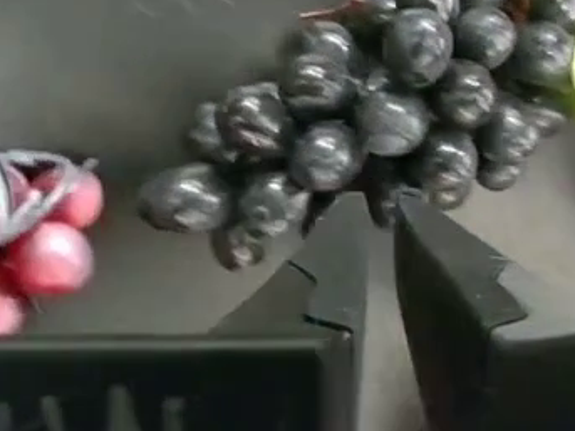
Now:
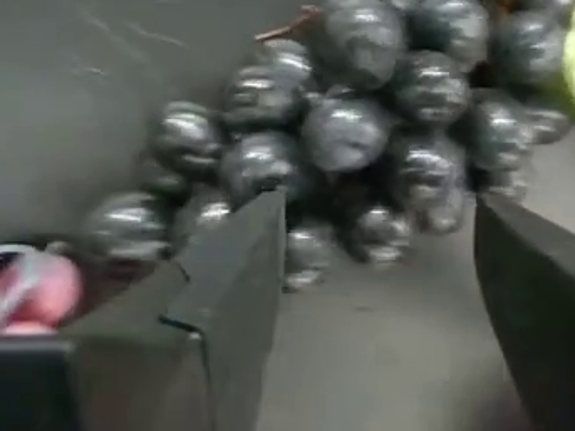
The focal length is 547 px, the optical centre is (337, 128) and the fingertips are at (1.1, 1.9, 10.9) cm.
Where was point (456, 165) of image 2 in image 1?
[472, 156]
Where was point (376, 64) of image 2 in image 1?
[430, 69]
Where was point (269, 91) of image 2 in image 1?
[328, 81]
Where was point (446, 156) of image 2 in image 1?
[467, 150]
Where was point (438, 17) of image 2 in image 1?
[477, 30]
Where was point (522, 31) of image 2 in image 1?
[539, 38]
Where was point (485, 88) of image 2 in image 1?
[503, 91]
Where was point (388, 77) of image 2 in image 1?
[434, 80]
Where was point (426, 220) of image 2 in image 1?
[436, 197]
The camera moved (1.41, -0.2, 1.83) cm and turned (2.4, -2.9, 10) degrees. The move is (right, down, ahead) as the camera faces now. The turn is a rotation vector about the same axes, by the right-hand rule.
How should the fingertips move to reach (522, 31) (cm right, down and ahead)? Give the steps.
Match in image 1: (539, 38)
Lens distortion: small
With the camera's turn undone = (539, 38) rotated by (-2.4, 2.9, -10) degrees = (552, 23)
Disparity in x = 552 - 522 = 30 px
Pixels from centre = 552 - 337 = 215 px
Depth = (focal length * move right - pixels from centre * move ahead) / disparity = (547 * 1.41 - 215 * 1.83) / 30 = (771.27 - 393.45) / 30 = 377.82 / 30 = 12.6 cm
Right of the camera = (x - centre x) * depth / focal length = (522 - 337) * 12.6 / 547 = 4.3 cm
Down from the camera = (y - centre y) * depth / focal length = (31 - 128) * 12.6 / 547 = -2.2 cm
Offset = (right, down, depth) - fingertips = (4.3, -2.2, 12.6) - (1.1, 1.9, 10.9) = (3.2, -4.1, 1.7) cm
If I closed now, would that point be between the fingertips? no
